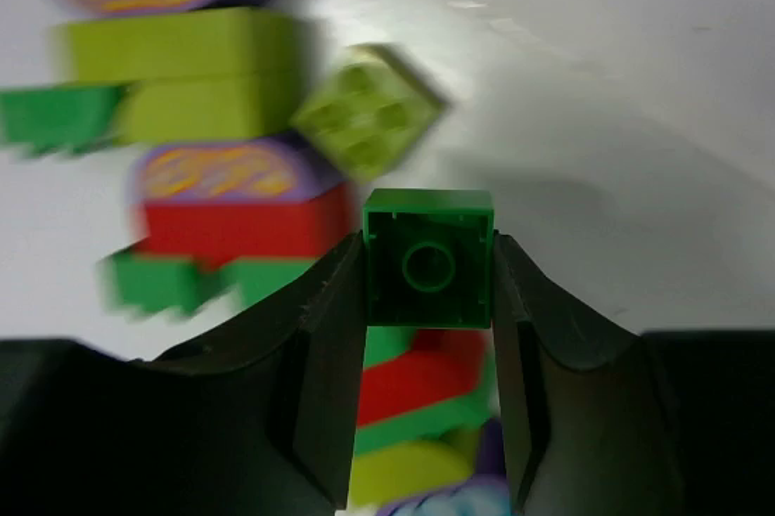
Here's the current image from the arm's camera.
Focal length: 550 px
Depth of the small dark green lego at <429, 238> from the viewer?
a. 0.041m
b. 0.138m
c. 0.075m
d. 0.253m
b.
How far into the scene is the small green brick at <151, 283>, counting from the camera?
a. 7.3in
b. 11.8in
a.
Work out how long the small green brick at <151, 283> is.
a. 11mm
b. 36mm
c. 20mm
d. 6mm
b.
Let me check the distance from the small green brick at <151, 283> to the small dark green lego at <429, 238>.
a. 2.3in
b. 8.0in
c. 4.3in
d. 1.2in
c.
